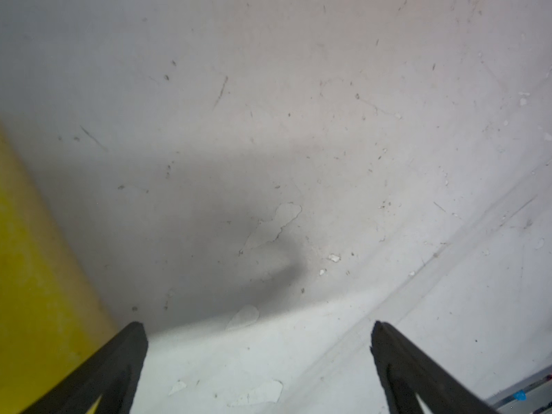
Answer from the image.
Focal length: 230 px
Please compute the straight-line distance between pixel (137, 224) and pixel (81, 116).
a) 2cm
b) 5cm
b
what depth is pixel (370, 272) at
a) 8cm
b) 14cm
c) 4cm
d) 2cm
b
distance from camera to pixel (402, 392)?
a) 9cm
b) 18cm
c) 4cm
d) 2cm
a
What distance separates pixel (476, 68) from the camera?
a) 2cm
b) 14cm
c) 4cm
d) 7cm
b
Camera distance of pixel (81, 116)?
a) 14cm
b) 36cm
c) 9cm
d) 22cm
c
What's the range from the camera to pixel (269, 81)?
a) 11cm
b) 18cm
a
Find the distance between pixel (137, 224) and the camera.
a) 5cm
b) 10cm
b
